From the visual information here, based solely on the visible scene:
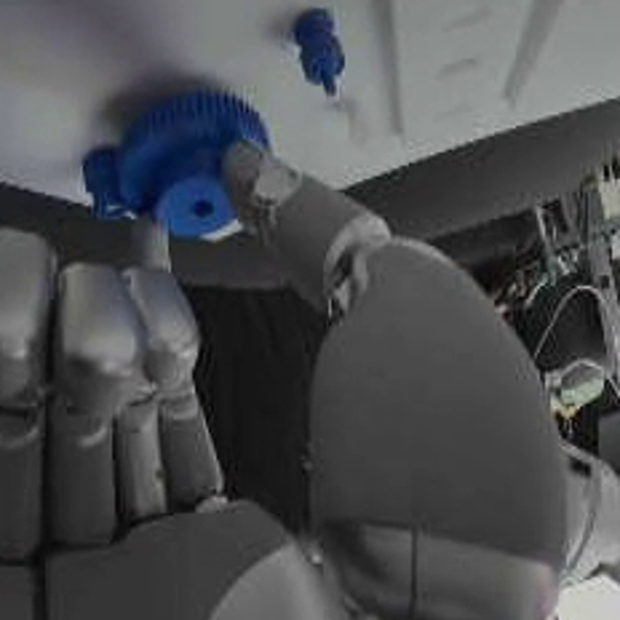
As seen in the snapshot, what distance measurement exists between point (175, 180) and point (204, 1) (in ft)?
0.159

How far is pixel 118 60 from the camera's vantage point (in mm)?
89

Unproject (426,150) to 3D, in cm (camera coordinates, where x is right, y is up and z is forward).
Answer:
(8.1, 8.4, 23.3)

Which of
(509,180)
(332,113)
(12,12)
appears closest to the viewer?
(12,12)

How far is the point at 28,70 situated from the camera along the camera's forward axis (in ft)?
0.245

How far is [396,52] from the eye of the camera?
0.116 m

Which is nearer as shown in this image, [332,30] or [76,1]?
[76,1]

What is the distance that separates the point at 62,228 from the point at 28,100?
12.7 cm

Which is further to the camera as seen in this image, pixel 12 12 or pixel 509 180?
pixel 509 180

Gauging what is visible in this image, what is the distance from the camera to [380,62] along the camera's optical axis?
0.431 ft

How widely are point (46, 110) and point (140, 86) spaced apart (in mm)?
34

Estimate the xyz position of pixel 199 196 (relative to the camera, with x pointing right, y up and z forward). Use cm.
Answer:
(-3.9, 3.3, 12.1)

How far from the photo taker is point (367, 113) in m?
0.168

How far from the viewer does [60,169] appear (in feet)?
0.417

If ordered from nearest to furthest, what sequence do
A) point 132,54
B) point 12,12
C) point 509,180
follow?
point 12,12 < point 132,54 < point 509,180

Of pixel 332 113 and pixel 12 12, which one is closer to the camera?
pixel 12 12

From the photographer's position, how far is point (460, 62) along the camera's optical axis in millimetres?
131

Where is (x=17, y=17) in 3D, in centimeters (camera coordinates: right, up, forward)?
(-7.0, 6.1, 5.8)

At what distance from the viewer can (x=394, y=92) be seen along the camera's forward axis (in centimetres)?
15.0

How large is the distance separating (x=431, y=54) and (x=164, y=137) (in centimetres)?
10.1

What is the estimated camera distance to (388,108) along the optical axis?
0.169 meters

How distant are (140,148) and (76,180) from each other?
64mm

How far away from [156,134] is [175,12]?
3.3 centimetres
